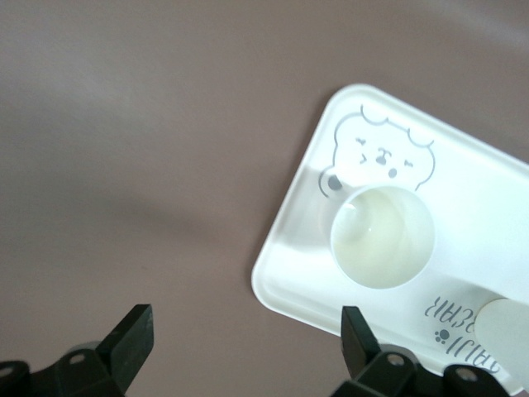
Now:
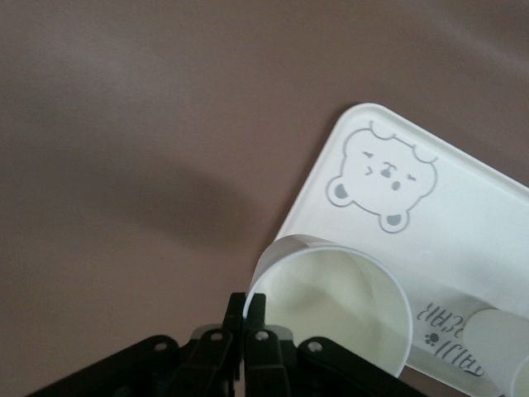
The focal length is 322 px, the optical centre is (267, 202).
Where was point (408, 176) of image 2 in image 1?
[405, 162]
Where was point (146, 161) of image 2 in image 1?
[121, 162]
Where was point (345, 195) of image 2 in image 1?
[339, 186]
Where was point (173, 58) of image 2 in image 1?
[144, 48]
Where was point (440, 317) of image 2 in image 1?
[449, 311]
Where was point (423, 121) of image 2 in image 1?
[416, 102]
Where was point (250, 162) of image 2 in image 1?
[235, 156]
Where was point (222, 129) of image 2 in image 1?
[203, 122]
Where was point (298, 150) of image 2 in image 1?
[286, 140]
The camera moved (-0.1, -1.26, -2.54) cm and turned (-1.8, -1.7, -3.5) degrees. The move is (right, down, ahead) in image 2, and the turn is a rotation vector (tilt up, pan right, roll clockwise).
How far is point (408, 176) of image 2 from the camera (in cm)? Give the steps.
Same point in image 1: (405, 162)
Lens distortion: small
Without the rotation = (405, 162) rotated by (1.8, 1.7, 3.5) degrees = (420, 160)
Disparity in y = 160 − 176 = -16 px
Pixels from centre = 160 − 202 = -42 px
Depth = (focal length × move down − pixels from centre × move ahead) / disparity = (322 × (-1.26) − (-42) × (-2.54)) / (-16) = (-405.72 − 106.68) / (-16) = -512.4 / (-16) = 32.0 cm
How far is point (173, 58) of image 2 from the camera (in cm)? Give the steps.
Same point in image 1: (144, 48)
Lens distortion: small
Without the rotation = (144, 48) rotated by (1.8, 1.7, 3.5) degrees = (163, 30)
Disparity in y = 30 − 58 = -28 px
Pixels from centre = 30 − 202 = -172 px
Depth = (focal length × move down − pixels from centre × move ahead) / disparity = (322 × (-1.26) − (-172) × (-2.54)) / (-28) = (-405.72 − 436.88) / (-28) = -842.6 / (-28) = 30.1 cm
